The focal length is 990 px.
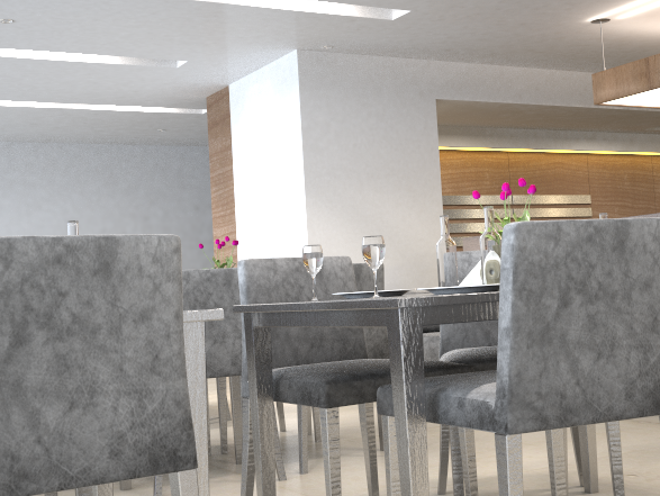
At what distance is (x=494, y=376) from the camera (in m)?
2.02

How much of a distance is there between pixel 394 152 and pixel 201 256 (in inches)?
180

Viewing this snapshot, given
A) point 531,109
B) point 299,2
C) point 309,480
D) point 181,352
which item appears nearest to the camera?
point 181,352

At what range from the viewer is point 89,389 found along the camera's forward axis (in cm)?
151

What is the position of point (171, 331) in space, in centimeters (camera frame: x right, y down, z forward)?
(-25, 13, 159)

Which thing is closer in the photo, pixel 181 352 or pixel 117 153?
pixel 181 352

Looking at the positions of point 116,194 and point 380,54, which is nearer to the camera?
point 380,54

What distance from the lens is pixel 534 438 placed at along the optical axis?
4.16 metres

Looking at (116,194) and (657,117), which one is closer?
(657,117)

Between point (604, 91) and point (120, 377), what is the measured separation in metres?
6.11

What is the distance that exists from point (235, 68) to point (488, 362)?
567cm

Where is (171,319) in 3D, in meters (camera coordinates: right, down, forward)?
(-0.25, 0.11, 1.59)

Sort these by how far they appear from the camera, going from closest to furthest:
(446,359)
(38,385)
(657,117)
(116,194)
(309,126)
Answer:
(38,385), (446,359), (309,126), (657,117), (116,194)

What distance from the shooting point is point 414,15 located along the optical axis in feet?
22.0

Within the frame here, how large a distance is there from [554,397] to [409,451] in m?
0.30

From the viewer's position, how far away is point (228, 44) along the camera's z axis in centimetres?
721

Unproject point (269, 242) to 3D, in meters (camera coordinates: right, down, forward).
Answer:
(-0.49, -0.05, 7.97)

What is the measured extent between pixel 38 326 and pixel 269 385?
1.11 m

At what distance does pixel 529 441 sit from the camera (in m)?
4.09

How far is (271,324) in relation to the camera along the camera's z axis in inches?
96.3

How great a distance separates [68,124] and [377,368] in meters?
8.13

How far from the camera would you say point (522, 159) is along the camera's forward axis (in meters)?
10.1

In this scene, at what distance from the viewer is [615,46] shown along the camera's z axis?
26.2ft
